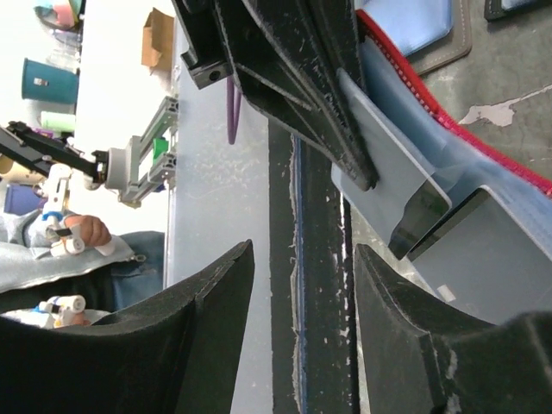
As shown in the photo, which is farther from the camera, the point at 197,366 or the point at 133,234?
the point at 133,234

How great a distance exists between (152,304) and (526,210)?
110mm

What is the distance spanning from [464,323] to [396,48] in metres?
0.10

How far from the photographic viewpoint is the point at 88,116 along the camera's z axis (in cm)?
244.3

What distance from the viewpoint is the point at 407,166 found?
12.9cm

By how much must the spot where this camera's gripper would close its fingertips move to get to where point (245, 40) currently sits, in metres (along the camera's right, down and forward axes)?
(-0.023, -0.089, 0.012)

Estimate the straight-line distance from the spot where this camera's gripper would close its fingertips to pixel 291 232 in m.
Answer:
0.21

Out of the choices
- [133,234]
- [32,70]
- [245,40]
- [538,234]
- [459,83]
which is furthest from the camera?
[32,70]

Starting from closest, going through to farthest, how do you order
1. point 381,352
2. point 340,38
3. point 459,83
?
point 381,352 < point 340,38 < point 459,83

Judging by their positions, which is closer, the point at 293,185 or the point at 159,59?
the point at 293,185

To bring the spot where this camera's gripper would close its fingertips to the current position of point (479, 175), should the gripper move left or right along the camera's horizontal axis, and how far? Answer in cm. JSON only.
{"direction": "right", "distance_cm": 5.6}

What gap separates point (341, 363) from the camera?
288mm

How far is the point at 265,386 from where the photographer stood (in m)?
0.38

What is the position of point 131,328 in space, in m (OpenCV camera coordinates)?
(-0.025, 0.021, 0.069)

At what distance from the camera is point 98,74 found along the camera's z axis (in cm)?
251.9

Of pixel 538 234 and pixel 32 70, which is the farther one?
pixel 32 70

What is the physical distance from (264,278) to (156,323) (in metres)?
0.33

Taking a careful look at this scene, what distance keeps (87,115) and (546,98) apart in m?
2.67

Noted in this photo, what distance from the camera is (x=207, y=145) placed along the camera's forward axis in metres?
0.61

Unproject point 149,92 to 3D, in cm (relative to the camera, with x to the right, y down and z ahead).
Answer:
(-84.4, -77.3, 262.1)

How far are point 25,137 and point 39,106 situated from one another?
1854 mm

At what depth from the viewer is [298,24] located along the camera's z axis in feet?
0.43

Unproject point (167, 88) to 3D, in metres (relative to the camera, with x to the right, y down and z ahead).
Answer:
(-0.737, -0.818, 2.663)

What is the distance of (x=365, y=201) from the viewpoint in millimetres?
179

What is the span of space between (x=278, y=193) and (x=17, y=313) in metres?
0.77

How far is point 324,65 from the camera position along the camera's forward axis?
0.14 metres

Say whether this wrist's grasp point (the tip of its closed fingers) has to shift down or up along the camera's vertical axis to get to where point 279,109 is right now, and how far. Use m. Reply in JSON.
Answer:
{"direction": "up", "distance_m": 0.065}
